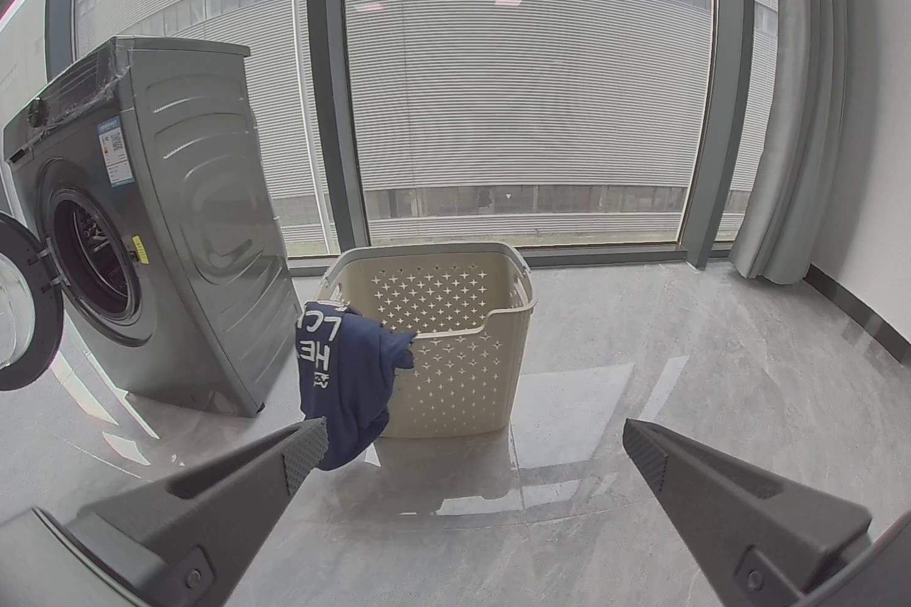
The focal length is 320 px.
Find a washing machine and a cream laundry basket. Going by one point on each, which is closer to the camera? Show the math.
Washing machine: pixel (196, 221), depth ≈ 50.6 cm
Cream laundry basket: pixel (468, 308), depth ≈ 76.4 cm
Depths: 50.6 < 76.4
Closer to the camera: washing machine
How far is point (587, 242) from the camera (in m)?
1.397
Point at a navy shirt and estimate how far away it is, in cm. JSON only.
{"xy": [342, 375], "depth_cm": 45.0}
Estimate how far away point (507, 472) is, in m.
0.574
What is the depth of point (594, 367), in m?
0.821
